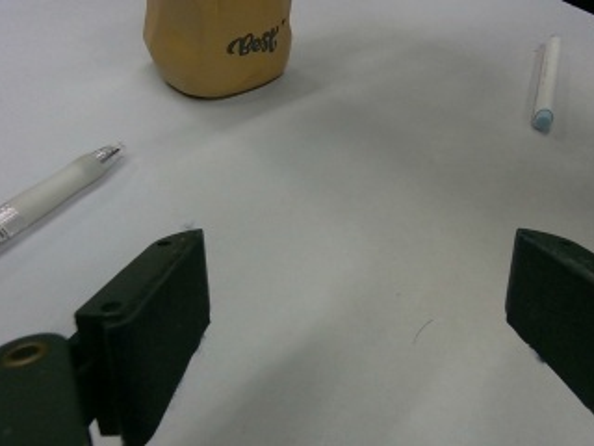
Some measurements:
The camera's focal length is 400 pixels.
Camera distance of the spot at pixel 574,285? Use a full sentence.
Measured from the camera, the spot at pixel 574,285 is 7 cm away.

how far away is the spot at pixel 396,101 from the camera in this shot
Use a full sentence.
Judging by eye, the spot at pixel 396,101 is 26 cm from the camera.

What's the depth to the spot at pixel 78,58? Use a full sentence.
The distance between the camera and the spot at pixel 78,58 comes out to 25 cm.

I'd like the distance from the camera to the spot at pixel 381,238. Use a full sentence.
The distance from the camera to the spot at pixel 381,238 is 18 cm.

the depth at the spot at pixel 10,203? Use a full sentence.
The camera sees the spot at pixel 10,203 at a depth of 17 cm.

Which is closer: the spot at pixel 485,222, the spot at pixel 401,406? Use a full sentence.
Looking at the spot at pixel 485,222 and the spot at pixel 401,406, the camera sits closer to the spot at pixel 401,406.

